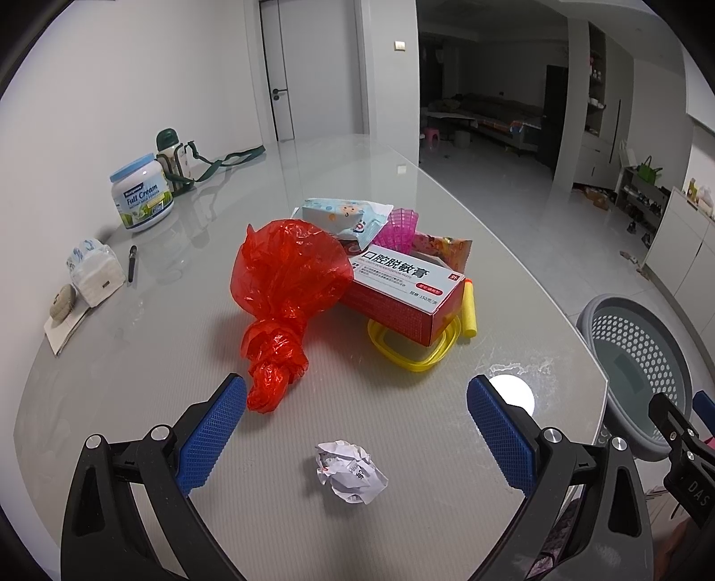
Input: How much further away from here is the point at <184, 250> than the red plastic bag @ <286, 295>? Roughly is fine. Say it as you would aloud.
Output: one hundred eighty-nine millimetres
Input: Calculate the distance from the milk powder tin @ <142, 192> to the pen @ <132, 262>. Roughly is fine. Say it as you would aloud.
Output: one hundred eighty-seven millimetres
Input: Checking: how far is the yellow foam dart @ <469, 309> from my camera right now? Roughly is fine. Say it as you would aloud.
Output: two hundred forty-four millimetres
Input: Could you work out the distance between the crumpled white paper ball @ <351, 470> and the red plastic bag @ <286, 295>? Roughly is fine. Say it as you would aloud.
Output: one hundred thirty millimetres
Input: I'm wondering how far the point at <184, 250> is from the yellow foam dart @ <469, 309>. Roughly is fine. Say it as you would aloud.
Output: four hundred thirty-one millimetres
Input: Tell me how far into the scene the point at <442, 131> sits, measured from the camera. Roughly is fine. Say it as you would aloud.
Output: three thousand nine hundred seventy millimetres
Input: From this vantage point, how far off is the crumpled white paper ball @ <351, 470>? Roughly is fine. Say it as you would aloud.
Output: one hundred forty-four millimetres
